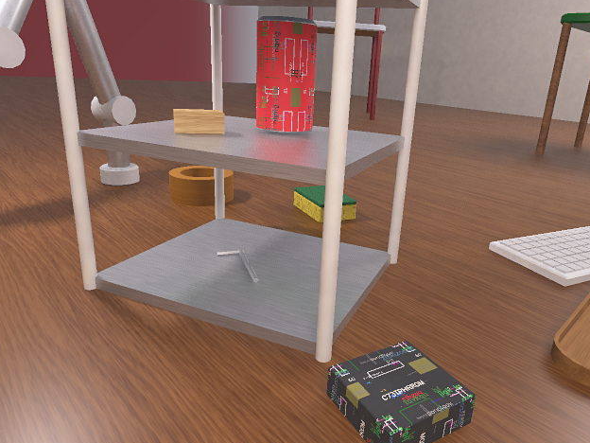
> How far back from the lens is the spot at (x=582, y=348)?
It's 41.2 centimeters away.
> How far back from the lens is the can near (x=286, y=75)?
It's 47.9 centimeters away.
> How far back from the lens is the hex key near (x=244, y=259)?
It's 55.2 centimeters away.
> How far back from the lens is the box near (x=399, y=398)?
It's 31.2 centimeters away.
> How far back from the lens is the spot at (x=245, y=258)?
It's 55.3 centimeters away.
